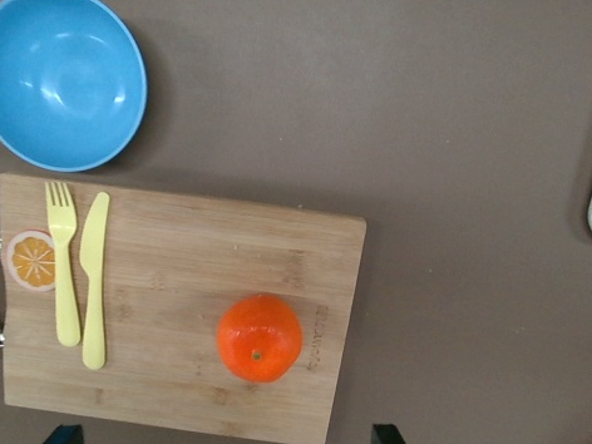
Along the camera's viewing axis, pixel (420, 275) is 18 in out.
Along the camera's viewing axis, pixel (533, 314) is 19 in out.
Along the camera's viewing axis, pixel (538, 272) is 18 in out.
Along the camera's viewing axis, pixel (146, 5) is 16 in out.
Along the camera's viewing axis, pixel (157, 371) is 18 in out.
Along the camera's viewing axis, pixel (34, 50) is 15 in out.
